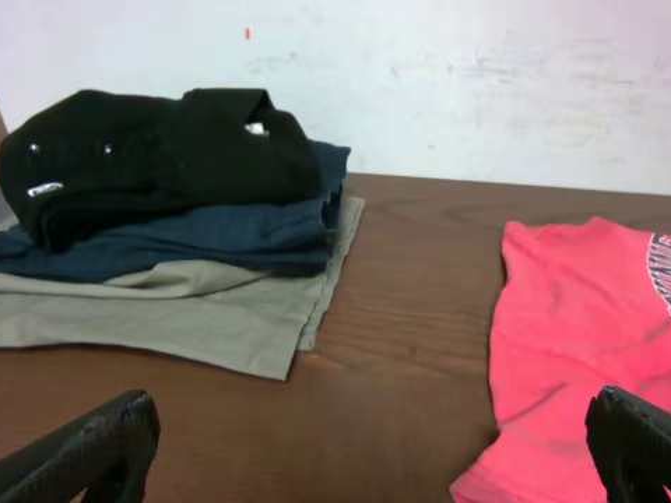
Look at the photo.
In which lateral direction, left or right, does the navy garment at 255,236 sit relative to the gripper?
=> Left
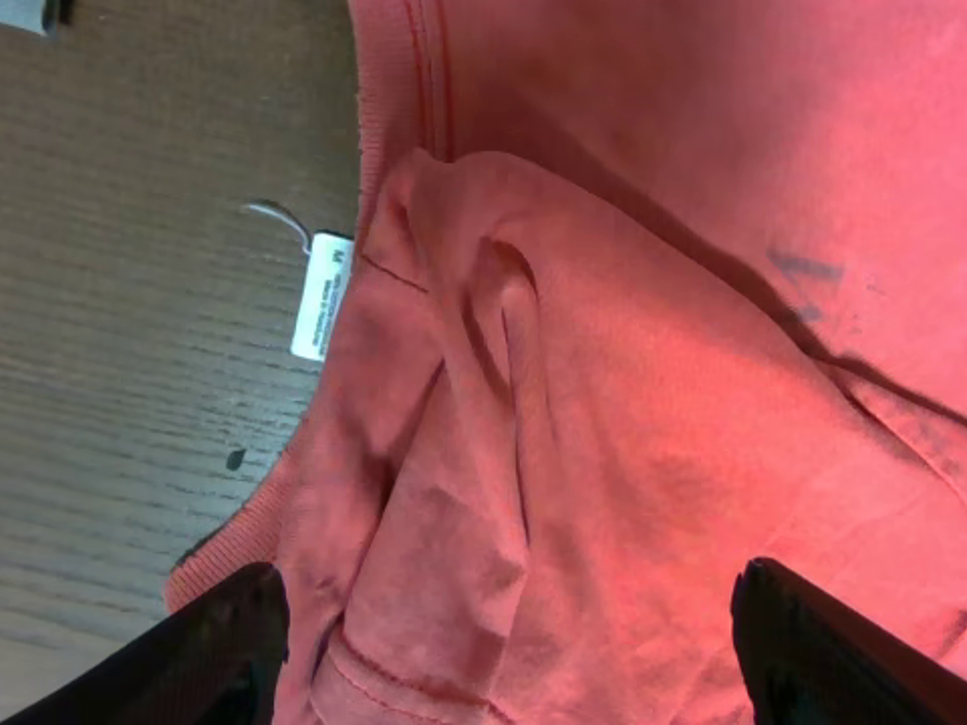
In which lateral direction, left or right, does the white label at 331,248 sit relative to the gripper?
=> Left
